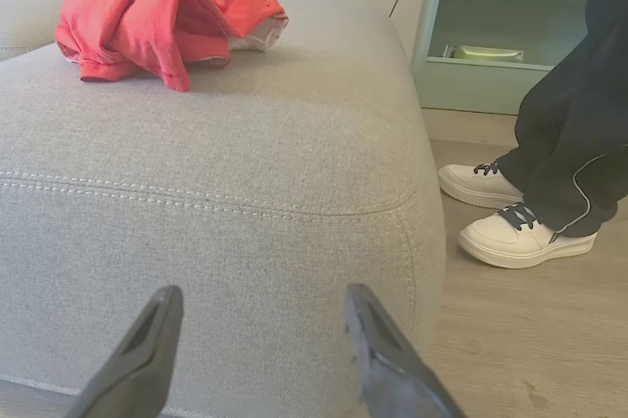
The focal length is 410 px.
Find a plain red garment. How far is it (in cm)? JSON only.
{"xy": [160, 15], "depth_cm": 31.1}
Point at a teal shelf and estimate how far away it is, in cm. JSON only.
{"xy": [481, 41], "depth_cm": 151.9}
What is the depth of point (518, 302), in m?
0.700
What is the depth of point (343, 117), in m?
0.338
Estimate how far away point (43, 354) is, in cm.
37.3
